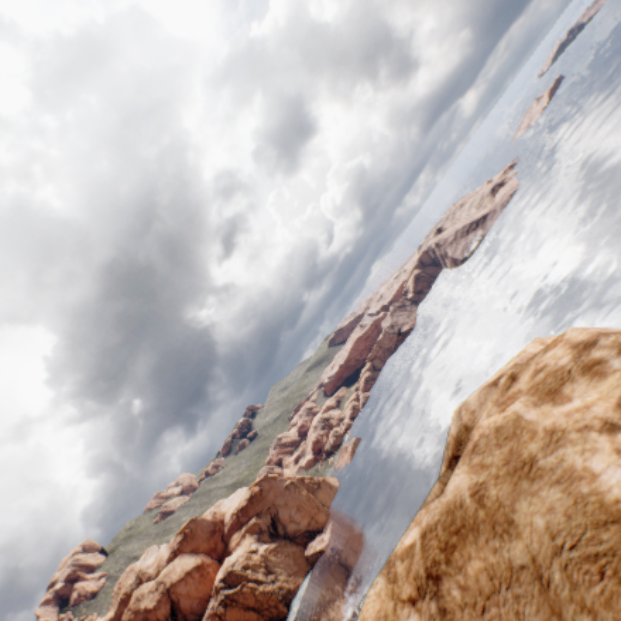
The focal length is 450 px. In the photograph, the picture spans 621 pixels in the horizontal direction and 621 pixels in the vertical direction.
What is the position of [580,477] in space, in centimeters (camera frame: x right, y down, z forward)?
(151, 97, 264)

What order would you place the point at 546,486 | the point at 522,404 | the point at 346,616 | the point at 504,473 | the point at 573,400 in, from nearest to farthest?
the point at 546,486 < the point at 573,400 < the point at 504,473 < the point at 522,404 < the point at 346,616

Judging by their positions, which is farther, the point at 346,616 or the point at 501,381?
the point at 346,616

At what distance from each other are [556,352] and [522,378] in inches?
16.1

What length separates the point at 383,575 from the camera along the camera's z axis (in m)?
4.36

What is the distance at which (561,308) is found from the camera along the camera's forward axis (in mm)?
72256

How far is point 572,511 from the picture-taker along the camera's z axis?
100 inches

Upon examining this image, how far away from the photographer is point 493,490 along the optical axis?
132 inches

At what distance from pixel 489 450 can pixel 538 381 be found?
0.67 meters

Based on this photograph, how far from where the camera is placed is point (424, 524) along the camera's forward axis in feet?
13.5

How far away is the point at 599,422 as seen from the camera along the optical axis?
274cm

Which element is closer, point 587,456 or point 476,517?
point 587,456

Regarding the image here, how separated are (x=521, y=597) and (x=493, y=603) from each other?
1.12ft

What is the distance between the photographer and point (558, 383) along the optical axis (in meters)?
3.34

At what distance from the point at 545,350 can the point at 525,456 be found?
106 cm

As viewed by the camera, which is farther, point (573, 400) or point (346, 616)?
point (346, 616)

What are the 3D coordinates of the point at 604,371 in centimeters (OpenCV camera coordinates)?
(180, 41, 295)

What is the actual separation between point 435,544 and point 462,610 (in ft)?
1.90

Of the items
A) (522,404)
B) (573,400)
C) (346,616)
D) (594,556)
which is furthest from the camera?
(346,616)

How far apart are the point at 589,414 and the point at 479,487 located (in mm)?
1078

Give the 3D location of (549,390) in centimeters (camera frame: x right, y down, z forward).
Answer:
(169, 60, 337)

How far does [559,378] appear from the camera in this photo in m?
3.36

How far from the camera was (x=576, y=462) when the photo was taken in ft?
8.97
